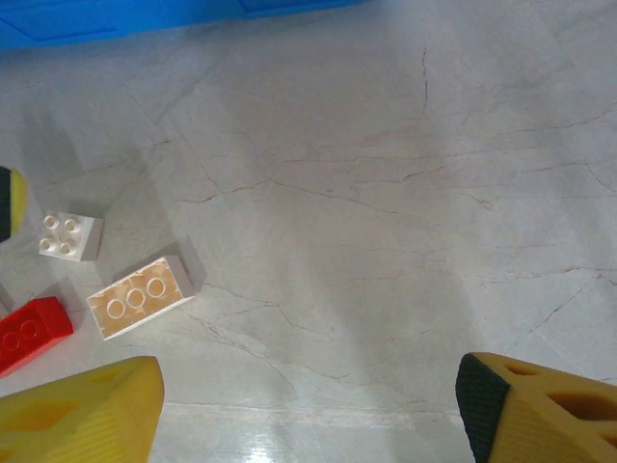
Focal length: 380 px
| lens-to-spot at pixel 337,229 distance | 25.5 centimeters |
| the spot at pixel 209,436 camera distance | 26.0 centimeters |
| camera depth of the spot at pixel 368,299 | 25.0 centimeters |
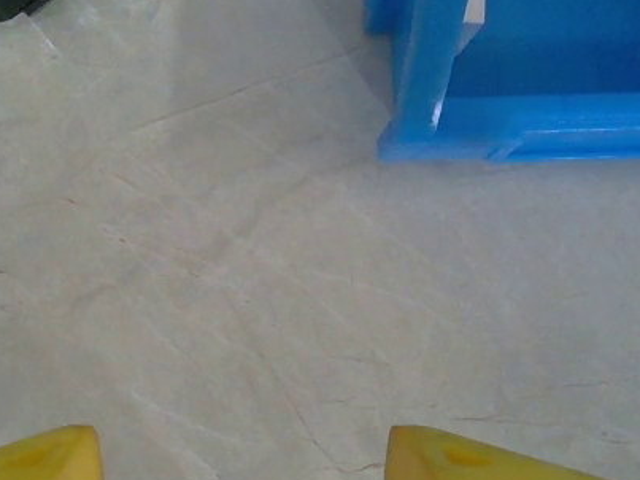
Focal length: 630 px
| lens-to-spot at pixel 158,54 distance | 25.5 centimeters |
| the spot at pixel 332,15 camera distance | 26.4 centimeters |
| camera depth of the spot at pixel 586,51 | 26.9 centimeters |
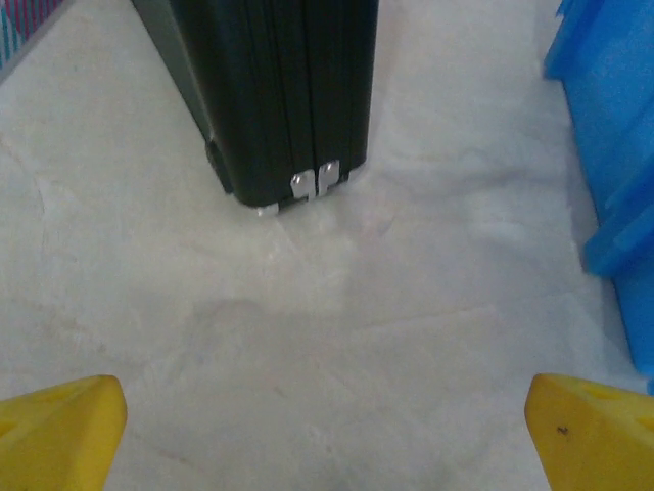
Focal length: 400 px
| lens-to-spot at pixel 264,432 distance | 14.7 centimeters |
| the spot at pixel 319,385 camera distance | 15.5 centimeters |
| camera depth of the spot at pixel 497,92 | 23.9 centimeters |
